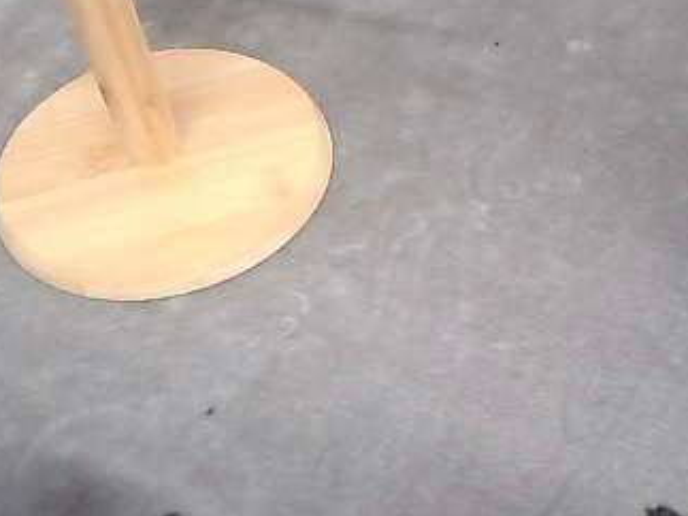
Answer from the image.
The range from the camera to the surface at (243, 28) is 0.517 m.
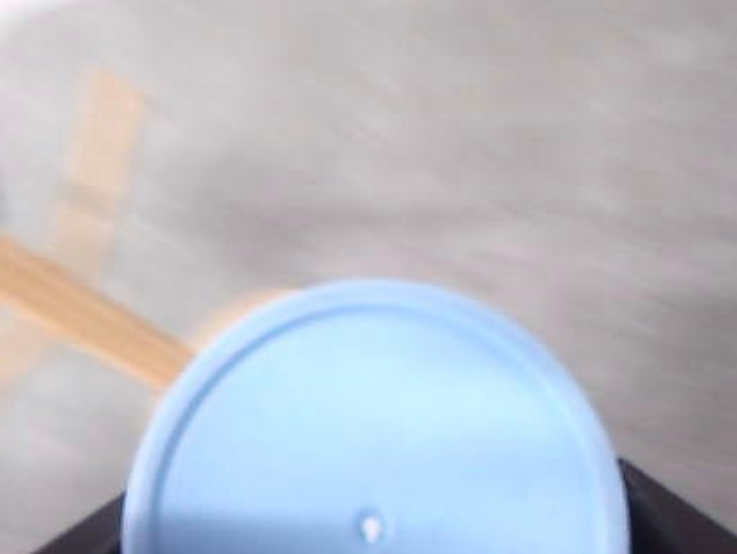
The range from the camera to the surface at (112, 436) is 0.520 m.
